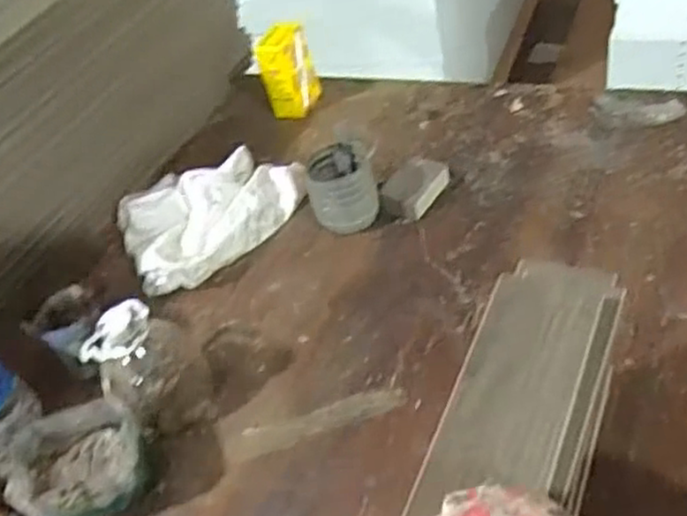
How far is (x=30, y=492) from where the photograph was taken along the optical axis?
1.874 feet

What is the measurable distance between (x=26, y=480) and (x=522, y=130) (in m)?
0.61

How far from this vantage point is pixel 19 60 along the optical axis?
2.368ft

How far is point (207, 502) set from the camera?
0.58 metres

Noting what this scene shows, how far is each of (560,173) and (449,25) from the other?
95.4cm

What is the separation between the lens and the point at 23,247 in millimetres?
763

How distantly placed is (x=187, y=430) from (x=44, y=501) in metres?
0.12

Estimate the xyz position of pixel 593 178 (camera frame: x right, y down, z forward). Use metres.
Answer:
(0.254, -0.081, 0.721)

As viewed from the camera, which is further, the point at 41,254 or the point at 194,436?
the point at 41,254

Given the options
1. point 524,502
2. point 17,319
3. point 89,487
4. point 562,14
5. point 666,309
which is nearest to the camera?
point 524,502

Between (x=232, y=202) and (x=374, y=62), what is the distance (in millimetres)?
973

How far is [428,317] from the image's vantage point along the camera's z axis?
65.2 centimetres

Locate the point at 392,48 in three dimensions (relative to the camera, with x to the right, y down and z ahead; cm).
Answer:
(11.1, -47.3, 160.3)

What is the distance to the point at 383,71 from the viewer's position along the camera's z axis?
1636 millimetres

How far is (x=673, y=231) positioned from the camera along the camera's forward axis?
0.66 m

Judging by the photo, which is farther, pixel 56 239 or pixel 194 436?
pixel 56 239

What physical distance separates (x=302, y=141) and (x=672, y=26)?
841 millimetres

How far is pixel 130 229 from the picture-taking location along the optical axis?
0.78 metres

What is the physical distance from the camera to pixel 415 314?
662 millimetres

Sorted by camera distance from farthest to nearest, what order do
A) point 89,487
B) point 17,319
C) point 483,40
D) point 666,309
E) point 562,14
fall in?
point 562,14 > point 483,40 > point 17,319 > point 666,309 > point 89,487

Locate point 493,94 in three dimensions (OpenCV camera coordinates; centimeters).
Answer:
(18.2, -20.0, 86.5)

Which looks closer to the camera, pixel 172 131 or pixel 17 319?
pixel 17 319

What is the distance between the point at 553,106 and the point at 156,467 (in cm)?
57.2
